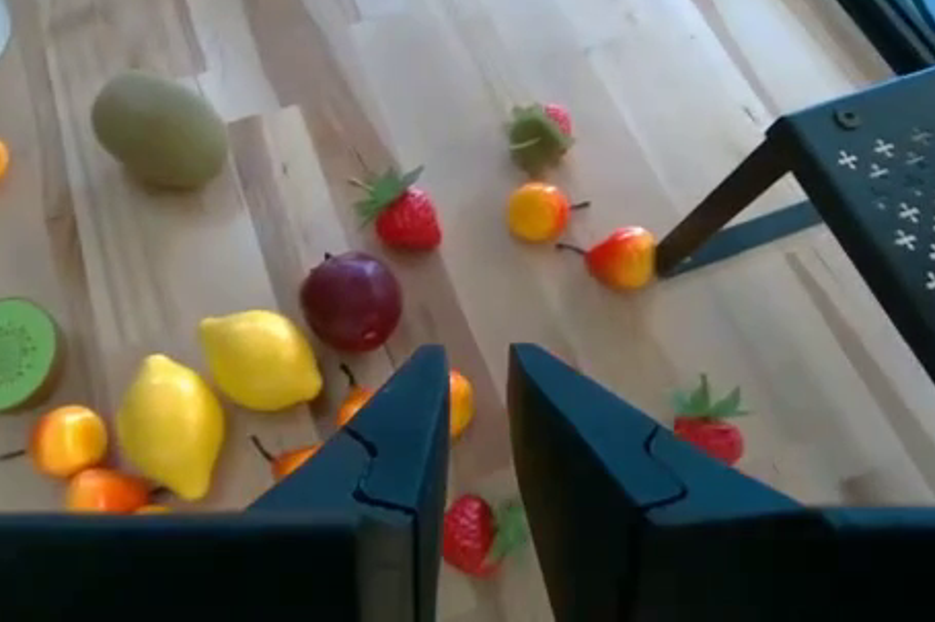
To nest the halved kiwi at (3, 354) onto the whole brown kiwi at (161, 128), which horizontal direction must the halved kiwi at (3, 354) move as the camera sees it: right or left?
right
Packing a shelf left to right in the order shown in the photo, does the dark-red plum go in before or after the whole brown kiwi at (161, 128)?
after
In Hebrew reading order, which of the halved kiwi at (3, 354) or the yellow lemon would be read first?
the yellow lemon
